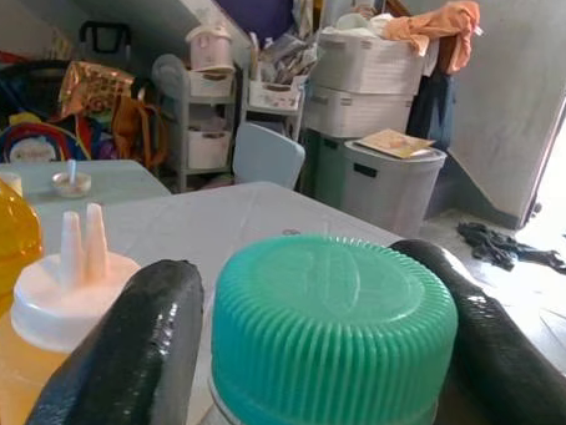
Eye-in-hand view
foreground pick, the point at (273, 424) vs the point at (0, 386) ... The point at (273, 424)
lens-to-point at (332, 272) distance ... 7.2cm
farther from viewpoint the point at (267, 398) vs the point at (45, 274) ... The point at (45, 274)
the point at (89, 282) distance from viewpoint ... 14.6cm
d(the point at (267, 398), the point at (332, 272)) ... 2.0cm
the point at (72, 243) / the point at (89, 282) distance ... 1.3cm
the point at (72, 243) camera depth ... 14.3cm
